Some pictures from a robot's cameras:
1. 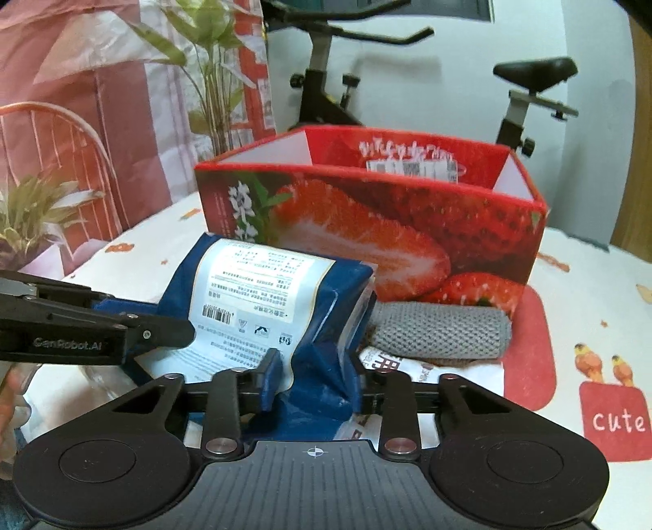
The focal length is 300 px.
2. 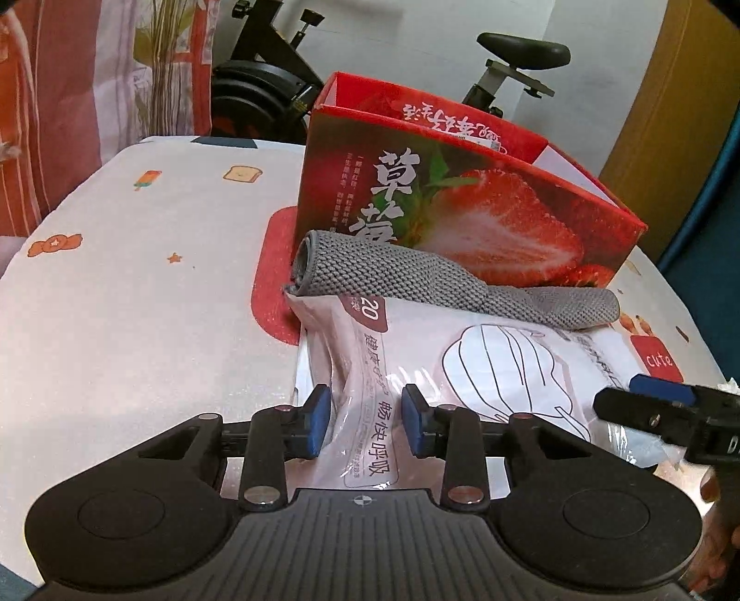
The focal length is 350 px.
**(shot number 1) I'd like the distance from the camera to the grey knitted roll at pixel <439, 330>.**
19.4 cm

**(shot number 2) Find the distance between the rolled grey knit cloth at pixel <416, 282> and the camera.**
23.3 cm

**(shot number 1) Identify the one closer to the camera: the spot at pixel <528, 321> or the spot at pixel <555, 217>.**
the spot at pixel <528, 321>

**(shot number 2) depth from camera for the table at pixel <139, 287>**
21.7 cm

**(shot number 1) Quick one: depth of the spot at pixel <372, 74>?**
91.8 cm

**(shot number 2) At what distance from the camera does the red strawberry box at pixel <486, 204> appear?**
23.2 cm

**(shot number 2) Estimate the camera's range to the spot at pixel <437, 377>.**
17.3 cm

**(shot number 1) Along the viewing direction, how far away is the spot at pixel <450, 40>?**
70.5 cm

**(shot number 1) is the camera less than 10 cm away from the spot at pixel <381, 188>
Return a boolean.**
false

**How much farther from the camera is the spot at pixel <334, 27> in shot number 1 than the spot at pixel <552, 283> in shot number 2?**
35.7 cm

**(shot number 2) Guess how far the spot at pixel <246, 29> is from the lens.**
58.2 cm

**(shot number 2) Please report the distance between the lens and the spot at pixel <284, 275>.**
26.2 cm

